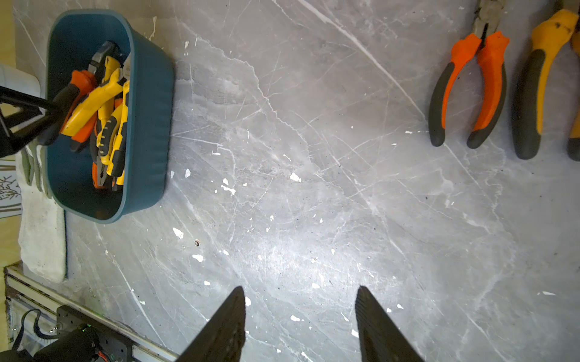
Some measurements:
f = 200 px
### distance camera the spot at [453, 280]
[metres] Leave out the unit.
0.211

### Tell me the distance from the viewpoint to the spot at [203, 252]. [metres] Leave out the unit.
0.303

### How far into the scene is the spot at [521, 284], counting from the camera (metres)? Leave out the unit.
0.195

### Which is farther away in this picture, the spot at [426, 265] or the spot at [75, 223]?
spot at [75, 223]

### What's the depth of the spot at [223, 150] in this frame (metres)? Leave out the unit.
0.281

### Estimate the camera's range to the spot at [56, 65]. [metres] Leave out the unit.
0.270

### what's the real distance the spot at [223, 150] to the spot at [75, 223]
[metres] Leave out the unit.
0.350

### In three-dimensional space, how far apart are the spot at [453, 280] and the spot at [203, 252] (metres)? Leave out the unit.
0.315

